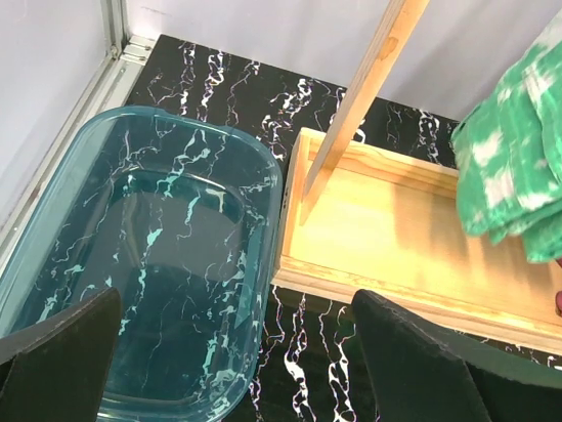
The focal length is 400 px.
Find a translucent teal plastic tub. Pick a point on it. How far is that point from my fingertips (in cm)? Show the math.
Where the fingertips would meet: pixel (239, 301), depth ≈ 14.9 cm
Translucent teal plastic tub: pixel (39, 246), depth ≈ 43.4 cm
Ahead = object depth − fingertip depth = 43.4 − 14.9 = 28.5 cm
Right of the fingertips ≈ -22.3 cm
Down from the fingertips ≈ -2.3 cm
Distance = √(ahead² + right² + down²) = √(28.5² + (-22.3)² + (-2.3)²) = 36.3 cm
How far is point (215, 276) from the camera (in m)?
0.503
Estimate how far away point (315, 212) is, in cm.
57.2
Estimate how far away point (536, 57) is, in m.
0.417
